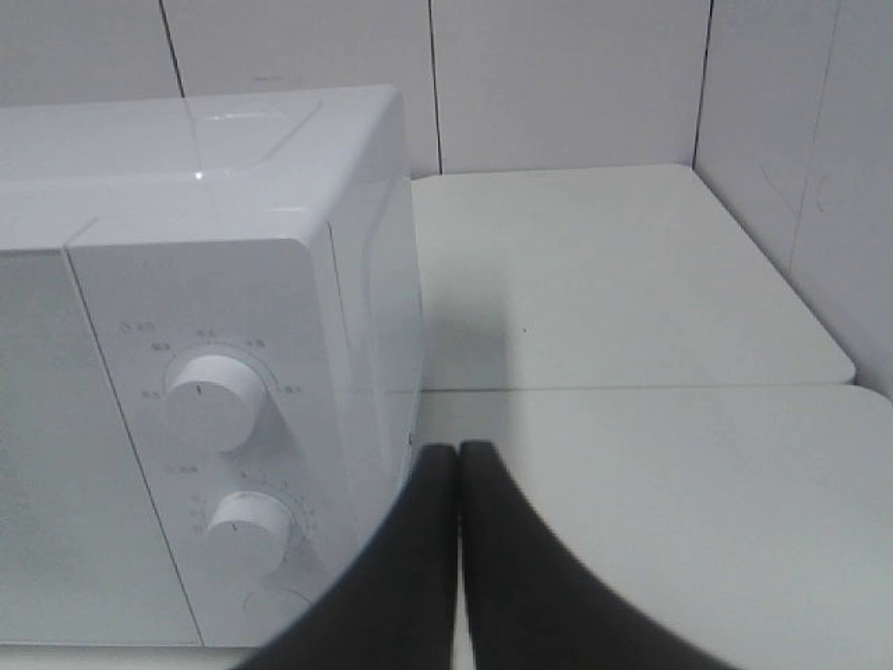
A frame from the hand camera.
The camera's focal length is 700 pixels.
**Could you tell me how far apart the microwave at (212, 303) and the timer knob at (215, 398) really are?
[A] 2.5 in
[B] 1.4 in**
B

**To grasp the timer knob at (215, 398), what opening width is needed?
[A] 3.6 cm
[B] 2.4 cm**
A

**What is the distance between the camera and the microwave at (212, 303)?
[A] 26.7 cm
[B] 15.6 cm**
A

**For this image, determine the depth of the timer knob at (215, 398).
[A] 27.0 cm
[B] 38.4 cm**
A

